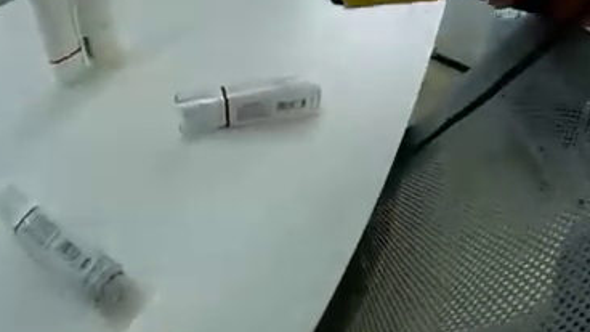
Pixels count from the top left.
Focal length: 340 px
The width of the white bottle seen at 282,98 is 3.2 cm.
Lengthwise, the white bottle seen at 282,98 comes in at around 11.6 cm.
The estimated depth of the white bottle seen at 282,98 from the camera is 27.1 cm.
